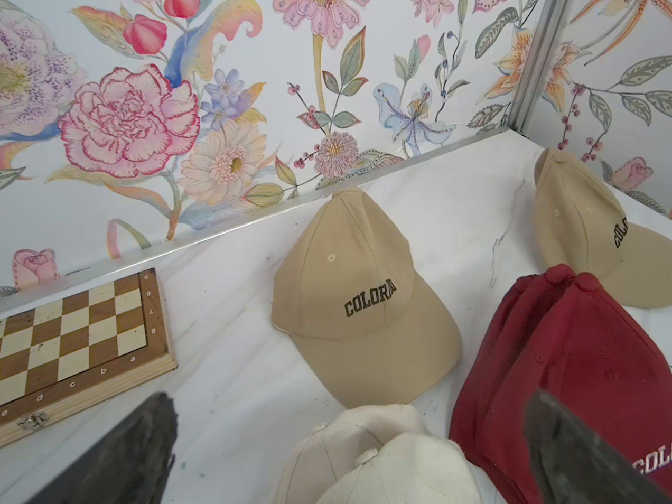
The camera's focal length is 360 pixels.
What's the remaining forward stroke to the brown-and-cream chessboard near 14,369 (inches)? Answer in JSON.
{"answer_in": 6.9}
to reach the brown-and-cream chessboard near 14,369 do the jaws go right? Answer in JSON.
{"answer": false}
